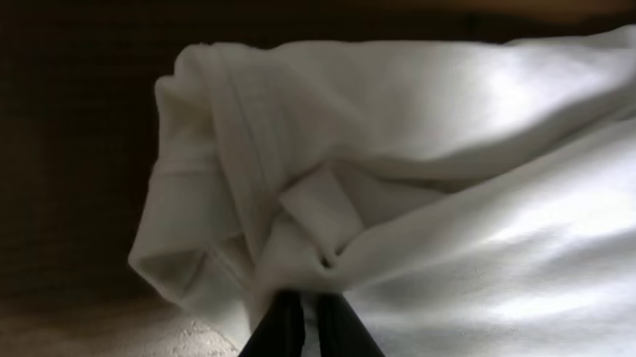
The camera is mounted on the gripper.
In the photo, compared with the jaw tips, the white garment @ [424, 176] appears higher.
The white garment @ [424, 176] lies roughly 5 cm from the fingertips.
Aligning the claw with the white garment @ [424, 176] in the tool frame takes 3 cm to the right and 3 cm up.
